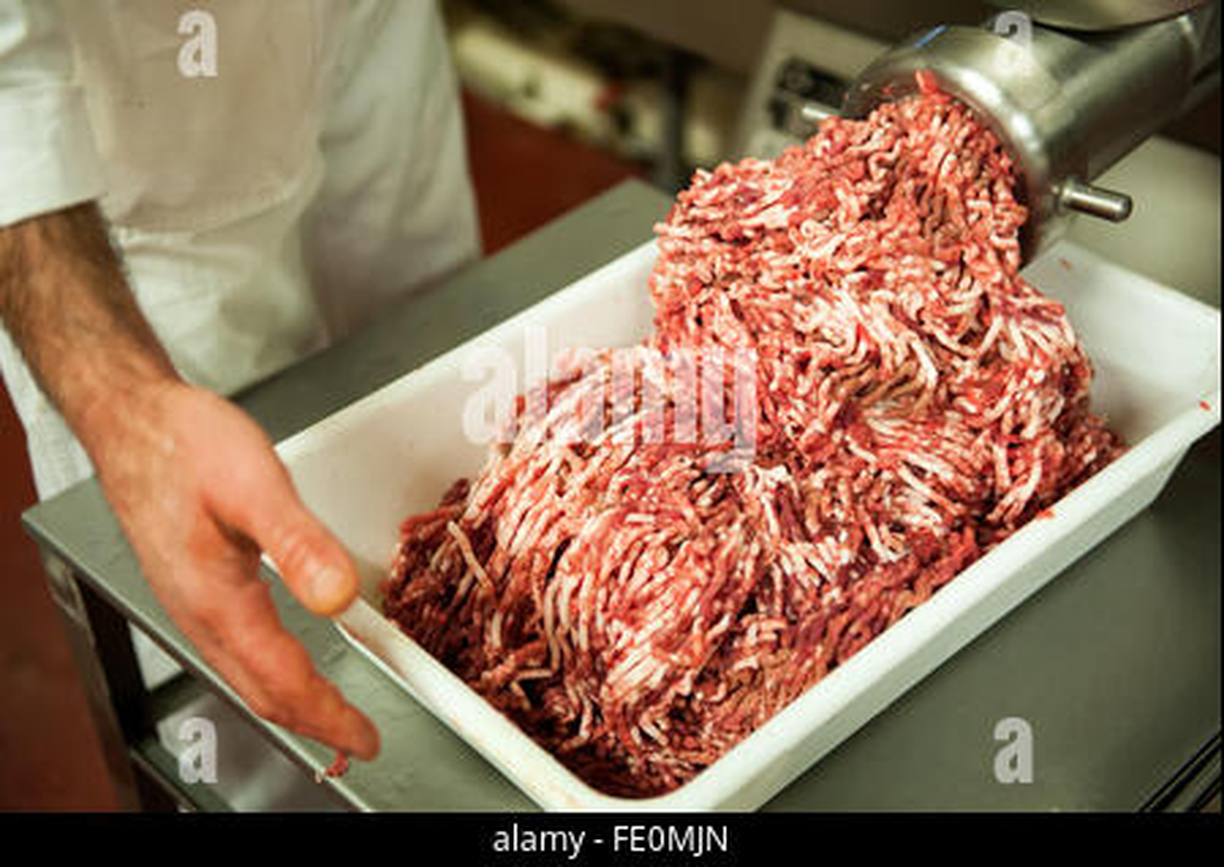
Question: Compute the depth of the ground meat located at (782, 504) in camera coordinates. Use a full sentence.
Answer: Seen from the camera, the ground meat located at (782, 504) lies at a depth of 36.1 inches.

